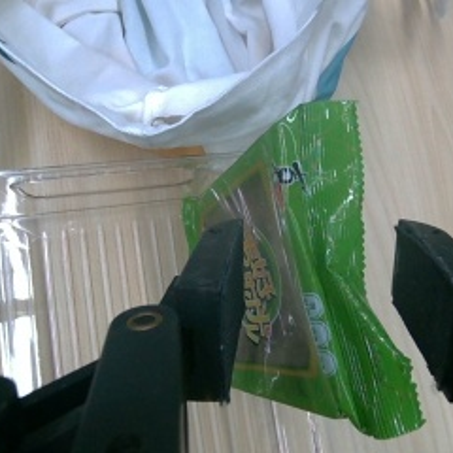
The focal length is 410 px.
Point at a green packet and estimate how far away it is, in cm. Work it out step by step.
Pixel: (319, 361)
Edges: (264, 136), (322, 413)
Span in pixels = √((322 − 264)² + (413 − 136)²) = 283 px
True span ≈ 10.3 cm
Distance = focal length × true span / span in pixels = 410 × 10.3 / 283 = 14.9 cm
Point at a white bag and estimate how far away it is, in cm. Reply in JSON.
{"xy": [167, 72], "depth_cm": 26.0}
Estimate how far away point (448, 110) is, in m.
0.34
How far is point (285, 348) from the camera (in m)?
0.17
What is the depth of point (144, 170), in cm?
26.5
